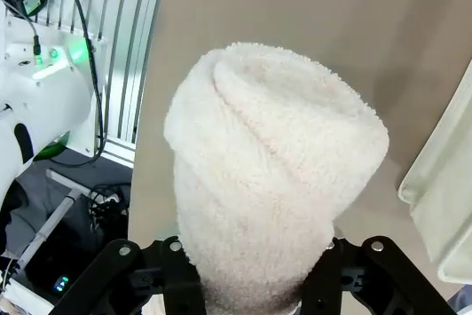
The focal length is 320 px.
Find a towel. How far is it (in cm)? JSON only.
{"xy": [277, 145], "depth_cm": 8.8}
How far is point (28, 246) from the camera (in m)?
1.185
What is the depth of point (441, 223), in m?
0.260
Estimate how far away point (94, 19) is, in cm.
45.1
